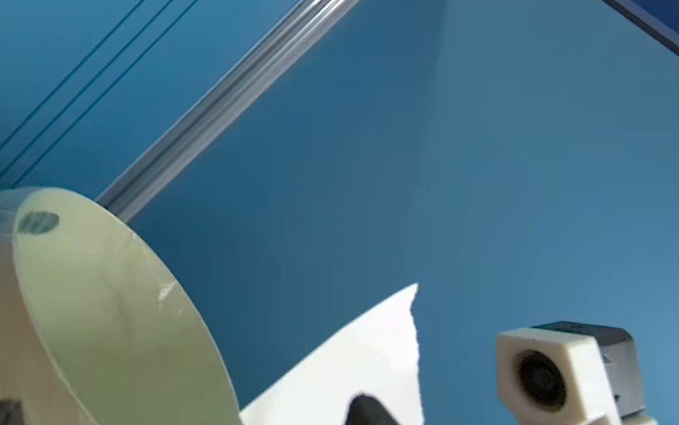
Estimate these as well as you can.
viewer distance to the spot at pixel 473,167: 77.3 cm
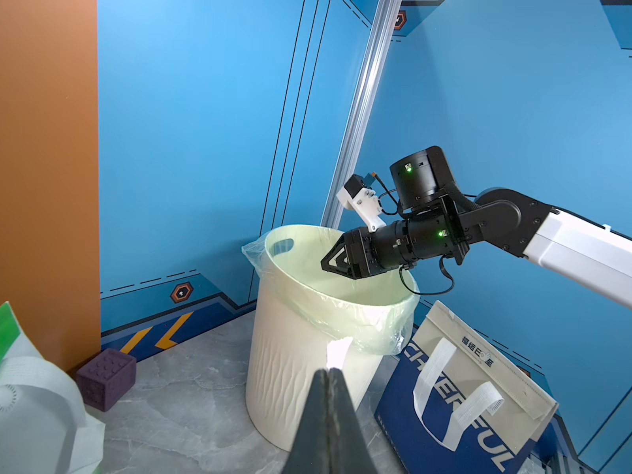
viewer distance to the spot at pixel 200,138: 47.9 cm
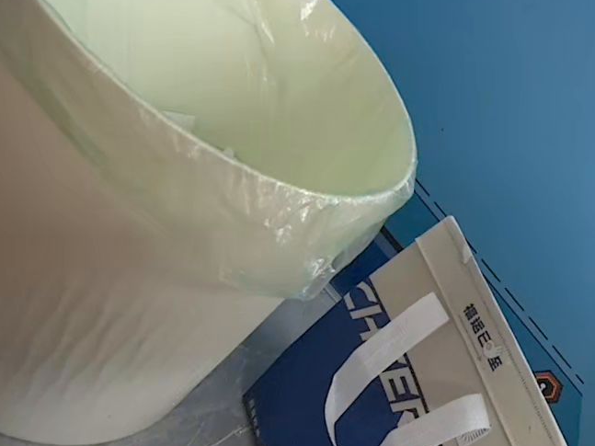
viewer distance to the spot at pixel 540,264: 69.4 cm
